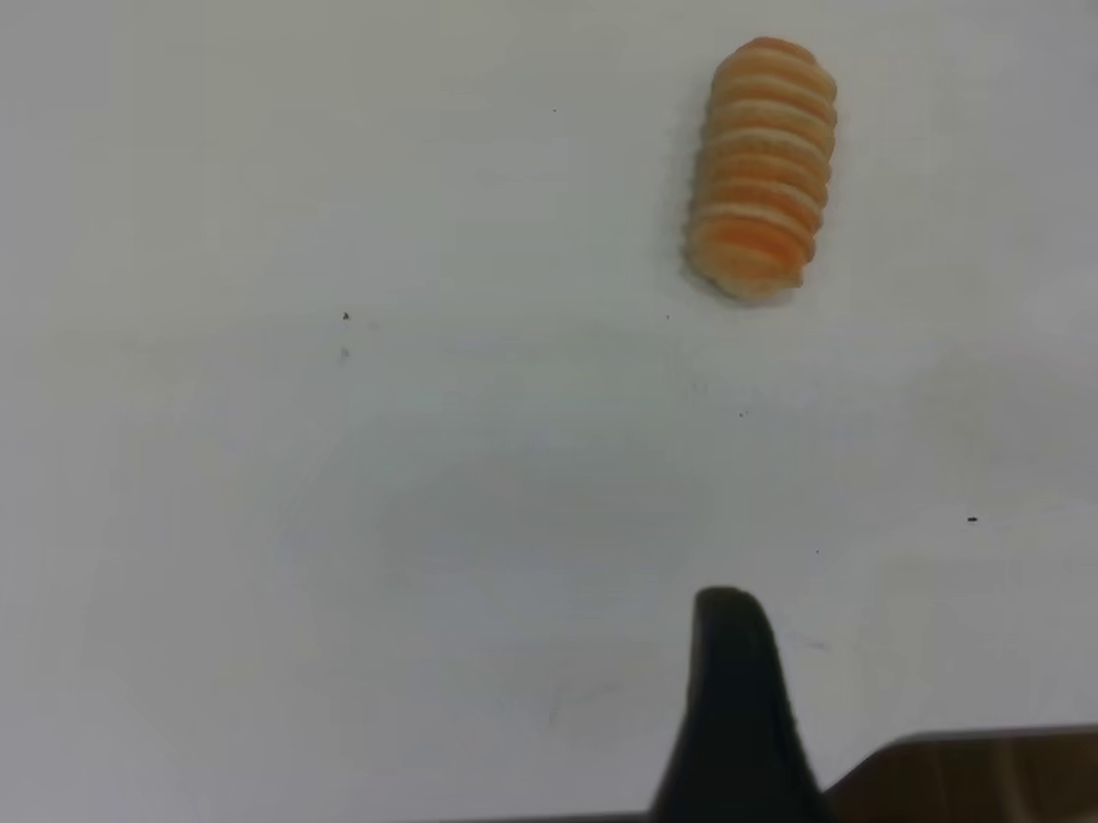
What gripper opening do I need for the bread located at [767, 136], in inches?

2.5 inches

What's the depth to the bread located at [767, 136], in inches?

19.8 inches

